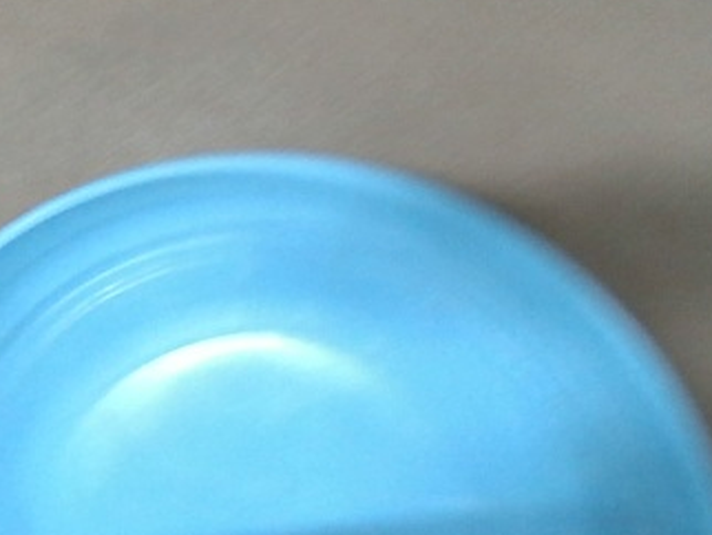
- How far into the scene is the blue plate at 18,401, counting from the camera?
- Estimated at 19.9 cm.
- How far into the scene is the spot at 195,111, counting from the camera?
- Estimated at 19.8 cm.
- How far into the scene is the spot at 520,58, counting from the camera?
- Estimated at 19.2 cm.
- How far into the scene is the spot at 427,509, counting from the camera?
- Estimated at 19.6 cm.
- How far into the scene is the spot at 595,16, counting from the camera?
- Estimated at 19.0 cm.
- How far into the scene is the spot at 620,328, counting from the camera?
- Estimated at 16.6 cm.
